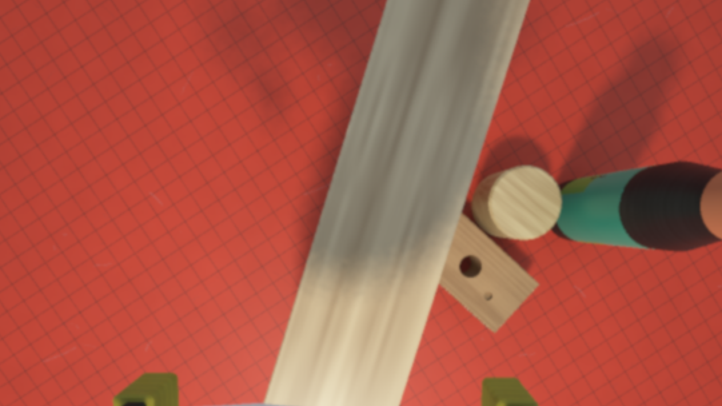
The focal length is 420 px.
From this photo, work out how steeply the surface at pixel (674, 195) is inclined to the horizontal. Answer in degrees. 73
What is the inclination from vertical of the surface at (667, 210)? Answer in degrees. 17
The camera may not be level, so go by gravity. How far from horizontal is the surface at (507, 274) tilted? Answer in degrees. 0
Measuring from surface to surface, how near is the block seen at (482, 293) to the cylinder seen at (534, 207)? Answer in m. 0.005
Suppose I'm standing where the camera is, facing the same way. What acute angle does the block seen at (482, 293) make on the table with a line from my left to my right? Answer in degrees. 42
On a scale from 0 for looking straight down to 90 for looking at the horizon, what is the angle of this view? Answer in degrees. 3
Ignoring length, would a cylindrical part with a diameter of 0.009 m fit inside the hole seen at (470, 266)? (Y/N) Y
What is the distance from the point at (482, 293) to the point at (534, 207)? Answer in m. 0.062
